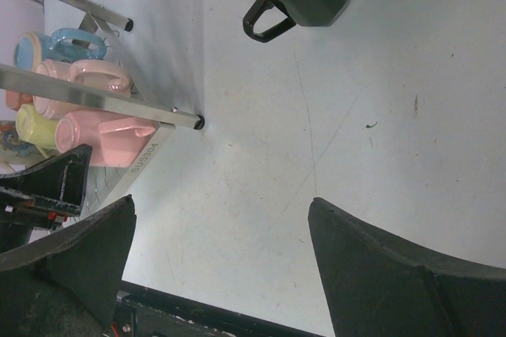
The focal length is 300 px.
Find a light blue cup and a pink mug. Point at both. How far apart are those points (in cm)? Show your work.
Light blue cup: at (39, 47), depth ≈ 44.4 cm
Pink mug: at (115, 133), depth ≈ 40.8 cm
Gap in the image plane ≈ 18.3 cm
Depth gap = 44.4 − 40.8 = 3.6 cm
Straight-line distance = √(gap in the image plane² + depth gap²) = √(18.3² + 3.6²) = 18.7 cm
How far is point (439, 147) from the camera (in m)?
0.300
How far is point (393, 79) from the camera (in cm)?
32.3
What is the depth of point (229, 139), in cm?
44.3
